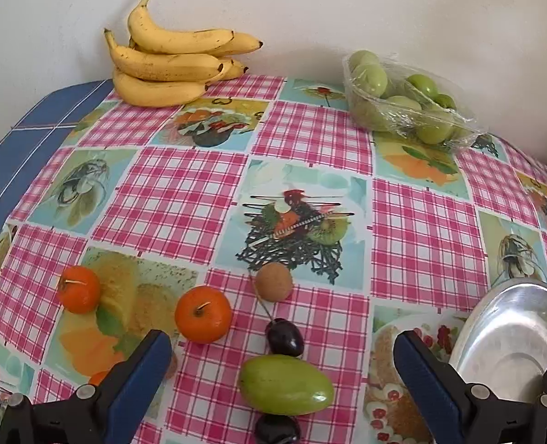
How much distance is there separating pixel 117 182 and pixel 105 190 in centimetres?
1.5

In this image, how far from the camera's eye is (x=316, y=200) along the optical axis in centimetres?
24.9

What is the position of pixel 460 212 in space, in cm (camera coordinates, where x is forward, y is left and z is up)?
(24.7, -19.5, 1.6)

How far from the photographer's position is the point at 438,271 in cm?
20.9

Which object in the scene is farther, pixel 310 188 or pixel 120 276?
pixel 310 188

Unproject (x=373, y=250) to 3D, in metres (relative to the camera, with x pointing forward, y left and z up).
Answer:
(0.220, -0.082, -0.023)

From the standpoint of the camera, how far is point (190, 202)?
0.806 feet

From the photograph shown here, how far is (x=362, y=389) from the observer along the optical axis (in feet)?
0.513

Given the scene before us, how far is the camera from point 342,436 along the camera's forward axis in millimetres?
137

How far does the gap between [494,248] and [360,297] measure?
6.65 inches

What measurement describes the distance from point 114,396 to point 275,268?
136mm

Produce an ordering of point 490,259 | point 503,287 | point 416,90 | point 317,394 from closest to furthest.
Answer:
point 317,394, point 503,287, point 490,259, point 416,90

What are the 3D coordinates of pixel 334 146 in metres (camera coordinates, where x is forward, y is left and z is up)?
(0.292, -0.065, 0.083)

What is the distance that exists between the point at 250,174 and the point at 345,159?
0.321 feet

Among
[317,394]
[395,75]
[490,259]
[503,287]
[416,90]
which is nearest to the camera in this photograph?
[317,394]

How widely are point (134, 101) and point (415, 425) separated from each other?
478 mm

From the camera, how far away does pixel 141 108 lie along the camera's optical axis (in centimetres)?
35.7

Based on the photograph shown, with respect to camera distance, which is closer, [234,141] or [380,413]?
[380,413]

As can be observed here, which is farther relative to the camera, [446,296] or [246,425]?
[446,296]

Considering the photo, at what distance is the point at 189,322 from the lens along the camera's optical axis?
157mm

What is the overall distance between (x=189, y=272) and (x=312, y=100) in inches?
11.08

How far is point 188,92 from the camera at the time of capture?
0.331 metres

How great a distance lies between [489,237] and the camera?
0.752 ft
